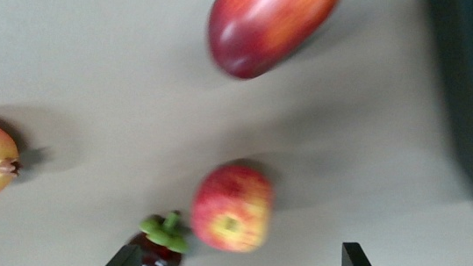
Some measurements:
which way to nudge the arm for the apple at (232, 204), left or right left
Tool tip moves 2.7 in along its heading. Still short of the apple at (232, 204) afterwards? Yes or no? Yes.
